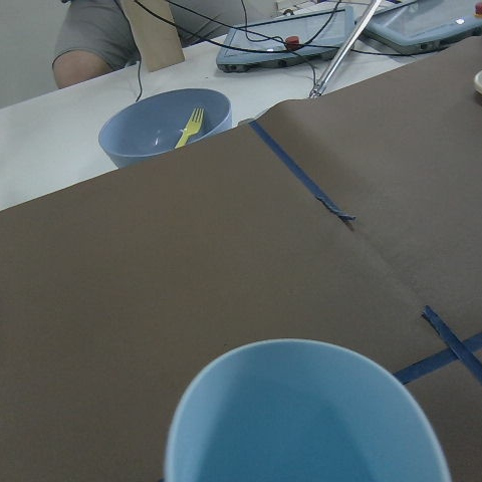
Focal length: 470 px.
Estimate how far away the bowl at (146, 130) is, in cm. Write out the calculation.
Physical size: about 19.5 cm
Edges: (100, 145), (227, 99)
Size in pixels = sqrt((227 - 100)^2 + (145 - 99)^2) = 135 px
Distance from the camera = focal length * physical size / size in pixels = 470 * 19.5 / 135 = 67.9 cm
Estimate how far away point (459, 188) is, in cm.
43.3
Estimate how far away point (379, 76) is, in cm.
62.7
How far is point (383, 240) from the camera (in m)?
0.40
